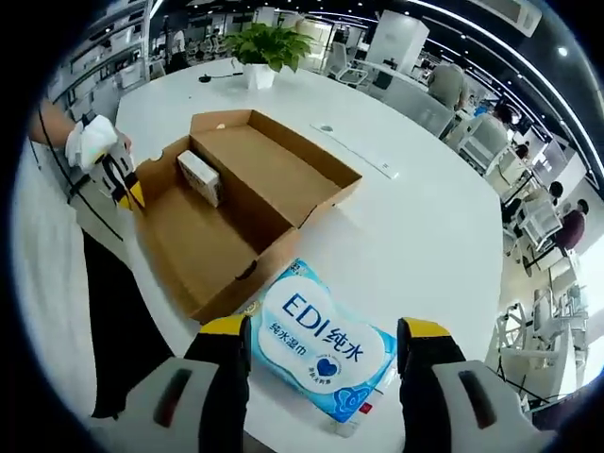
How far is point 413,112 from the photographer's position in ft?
3.295

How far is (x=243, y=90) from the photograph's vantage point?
659mm

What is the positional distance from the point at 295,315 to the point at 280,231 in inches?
5.16

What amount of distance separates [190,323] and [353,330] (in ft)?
0.744

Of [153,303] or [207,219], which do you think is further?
[207,219]

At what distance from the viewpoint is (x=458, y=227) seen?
1.455 ft

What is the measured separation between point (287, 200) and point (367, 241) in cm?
17.1

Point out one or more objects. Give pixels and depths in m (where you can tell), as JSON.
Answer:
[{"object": "large white round table", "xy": [416, 236], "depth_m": 0.388}, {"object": "potted plant", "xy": [266, 47]}]

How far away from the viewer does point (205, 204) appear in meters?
0.322

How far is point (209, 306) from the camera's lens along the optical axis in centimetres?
16.8

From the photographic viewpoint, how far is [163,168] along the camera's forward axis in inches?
11.04

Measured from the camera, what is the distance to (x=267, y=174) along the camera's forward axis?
0.287 meters

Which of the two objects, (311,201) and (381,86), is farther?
(381,86)

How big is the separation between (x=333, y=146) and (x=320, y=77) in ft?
2.809

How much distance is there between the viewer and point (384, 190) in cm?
44.5

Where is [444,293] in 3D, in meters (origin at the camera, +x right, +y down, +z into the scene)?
(0.254, 0.124, 0.326)

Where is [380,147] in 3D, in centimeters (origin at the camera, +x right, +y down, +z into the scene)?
(19.7, -26.1, 56.0)

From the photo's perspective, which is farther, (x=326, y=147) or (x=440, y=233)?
(x=326, y=147)
